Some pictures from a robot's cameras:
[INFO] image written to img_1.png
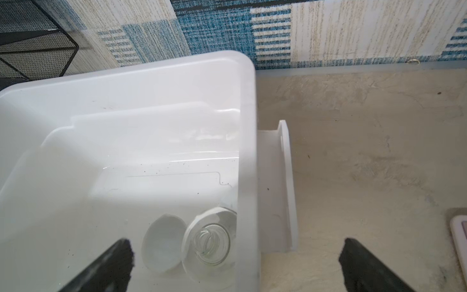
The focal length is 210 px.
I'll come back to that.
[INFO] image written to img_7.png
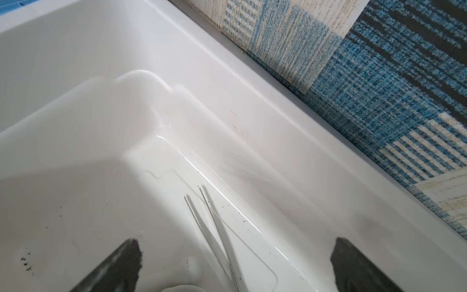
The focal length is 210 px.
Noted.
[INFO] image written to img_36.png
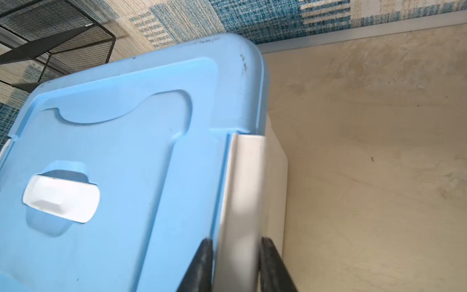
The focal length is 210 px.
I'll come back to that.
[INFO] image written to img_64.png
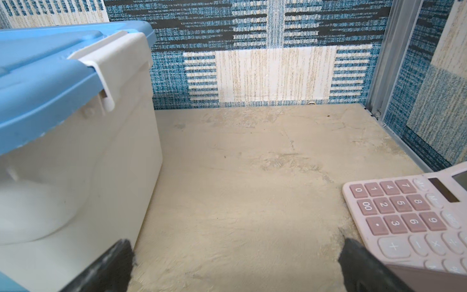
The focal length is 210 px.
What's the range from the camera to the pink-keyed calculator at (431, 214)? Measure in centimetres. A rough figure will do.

Around 22 centimeters.

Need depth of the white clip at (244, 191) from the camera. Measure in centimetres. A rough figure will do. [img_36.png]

Around 10 centimeters.

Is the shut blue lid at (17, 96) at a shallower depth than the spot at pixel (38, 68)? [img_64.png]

Yes.

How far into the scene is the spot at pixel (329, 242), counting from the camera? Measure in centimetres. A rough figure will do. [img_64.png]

Around 22 centimeters.

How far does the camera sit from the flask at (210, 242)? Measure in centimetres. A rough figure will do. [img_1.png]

Around 24 centimeters.

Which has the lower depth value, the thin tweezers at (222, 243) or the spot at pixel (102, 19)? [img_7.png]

The spot at pixel (102, 19).

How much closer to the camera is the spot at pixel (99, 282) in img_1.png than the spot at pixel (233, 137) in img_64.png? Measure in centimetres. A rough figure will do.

30 centimeters.

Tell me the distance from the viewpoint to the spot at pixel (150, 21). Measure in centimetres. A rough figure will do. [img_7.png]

Around 15 centimeters.

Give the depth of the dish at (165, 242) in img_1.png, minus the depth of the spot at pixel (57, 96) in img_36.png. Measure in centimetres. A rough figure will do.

4 centimeters.

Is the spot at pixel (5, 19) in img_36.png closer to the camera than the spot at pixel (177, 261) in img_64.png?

No.

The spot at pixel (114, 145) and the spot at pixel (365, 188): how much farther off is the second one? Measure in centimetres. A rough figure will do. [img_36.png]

Around 7 centimeters.

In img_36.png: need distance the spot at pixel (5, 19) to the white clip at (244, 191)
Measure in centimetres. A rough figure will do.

Around 78 centimeters.

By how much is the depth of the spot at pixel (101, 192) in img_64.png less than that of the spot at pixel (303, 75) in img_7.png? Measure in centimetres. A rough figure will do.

18 centimeters.

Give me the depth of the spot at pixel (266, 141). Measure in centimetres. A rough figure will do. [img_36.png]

Around 11 centimeters.

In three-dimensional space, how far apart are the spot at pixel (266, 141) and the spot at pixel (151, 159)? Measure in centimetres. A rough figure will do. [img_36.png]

Around 8 centimeters.

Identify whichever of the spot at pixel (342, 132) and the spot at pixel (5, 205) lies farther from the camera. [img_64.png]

The spot at pixel (342, 132).

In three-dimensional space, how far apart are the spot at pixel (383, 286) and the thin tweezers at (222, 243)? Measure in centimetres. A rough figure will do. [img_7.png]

Around 20 centimeters.

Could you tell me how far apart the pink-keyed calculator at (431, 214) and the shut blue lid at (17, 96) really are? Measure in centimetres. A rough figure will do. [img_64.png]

Around 32 centimeters.

